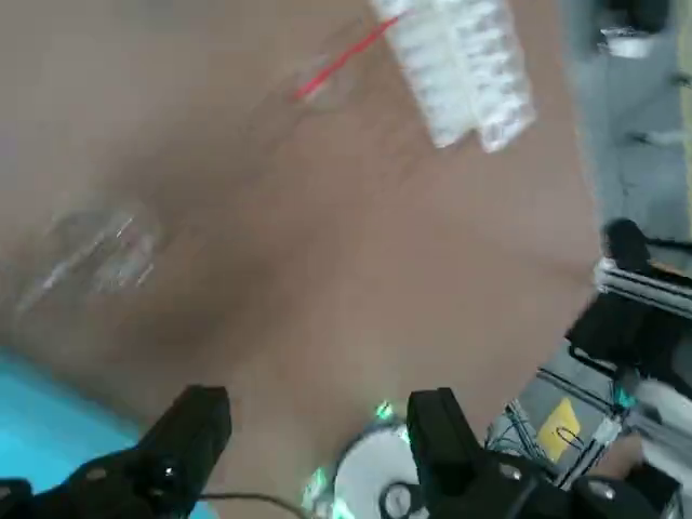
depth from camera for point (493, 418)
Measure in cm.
87 cm

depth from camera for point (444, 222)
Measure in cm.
64 cm

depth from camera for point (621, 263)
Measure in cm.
161 cm

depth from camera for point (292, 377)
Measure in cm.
57 cm

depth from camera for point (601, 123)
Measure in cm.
203 cm

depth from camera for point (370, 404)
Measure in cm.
66 cm

